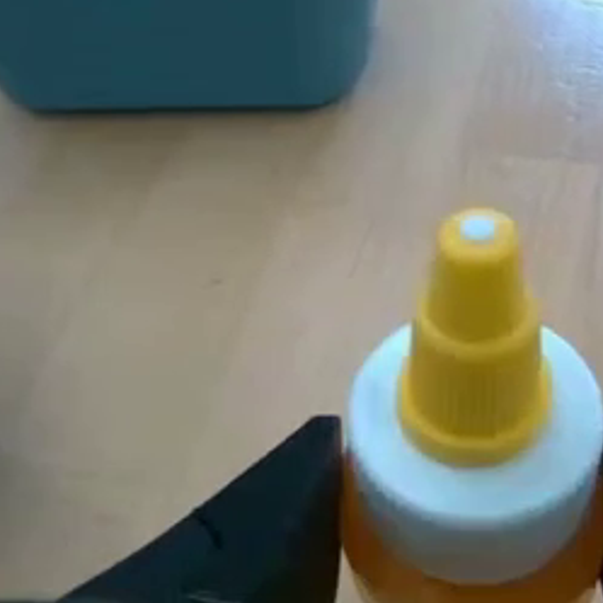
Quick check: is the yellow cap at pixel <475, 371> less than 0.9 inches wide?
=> yes
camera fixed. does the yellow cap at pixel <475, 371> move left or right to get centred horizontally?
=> left
